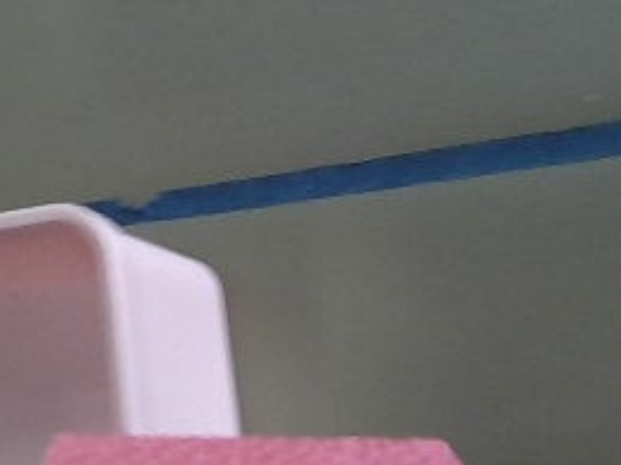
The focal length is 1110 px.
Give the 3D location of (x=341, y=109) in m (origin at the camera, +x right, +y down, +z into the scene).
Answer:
(0.010, -0.039, 0.350)

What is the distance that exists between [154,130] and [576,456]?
16.1cm

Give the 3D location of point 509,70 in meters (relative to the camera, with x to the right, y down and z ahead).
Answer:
(0.059, -0.049, 0.339)

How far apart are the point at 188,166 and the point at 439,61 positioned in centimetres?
8.7

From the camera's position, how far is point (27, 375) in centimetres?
36.8

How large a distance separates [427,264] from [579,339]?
4.6 cm

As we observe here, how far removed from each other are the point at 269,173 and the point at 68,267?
0.07 metres

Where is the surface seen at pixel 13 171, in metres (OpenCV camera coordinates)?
(-0.103, -0.021, 0.377)

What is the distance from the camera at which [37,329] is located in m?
0.37

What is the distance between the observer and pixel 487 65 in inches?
13.41

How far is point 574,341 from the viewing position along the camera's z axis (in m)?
0.33

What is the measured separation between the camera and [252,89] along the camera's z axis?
358mm

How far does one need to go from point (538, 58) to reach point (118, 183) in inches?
5.46

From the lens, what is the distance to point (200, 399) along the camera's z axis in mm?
309

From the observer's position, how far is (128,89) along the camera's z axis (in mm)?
368

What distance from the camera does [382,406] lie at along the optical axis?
1.125 ft

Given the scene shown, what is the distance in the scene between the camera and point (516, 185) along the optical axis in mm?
337

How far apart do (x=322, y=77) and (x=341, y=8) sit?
0.02m
